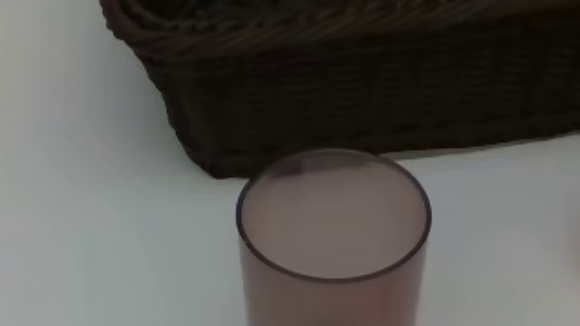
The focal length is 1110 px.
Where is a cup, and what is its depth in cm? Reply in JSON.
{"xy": [333, 222], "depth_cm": 42.8}
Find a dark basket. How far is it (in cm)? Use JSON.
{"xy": [297, 15], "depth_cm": 46.7}
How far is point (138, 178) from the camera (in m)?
0.56
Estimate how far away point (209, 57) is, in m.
0.47
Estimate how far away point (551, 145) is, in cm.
56.4
